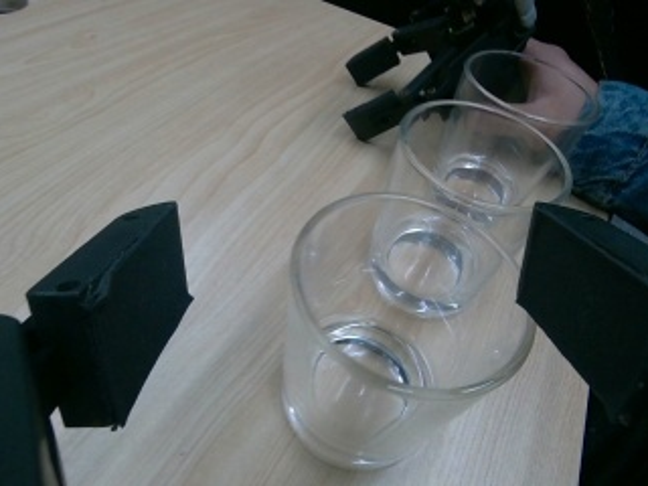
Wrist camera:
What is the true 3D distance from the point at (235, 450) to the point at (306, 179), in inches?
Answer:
6.6 in
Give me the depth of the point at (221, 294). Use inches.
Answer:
8.5 in
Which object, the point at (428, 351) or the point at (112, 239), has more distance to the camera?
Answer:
the point at (428, 351)
